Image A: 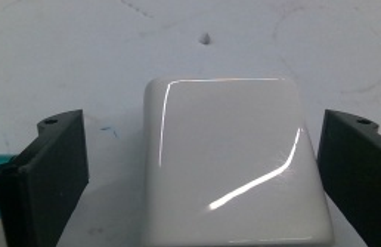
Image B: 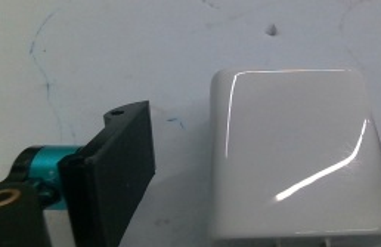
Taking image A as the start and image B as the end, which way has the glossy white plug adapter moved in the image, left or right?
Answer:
right
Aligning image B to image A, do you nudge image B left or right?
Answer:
left
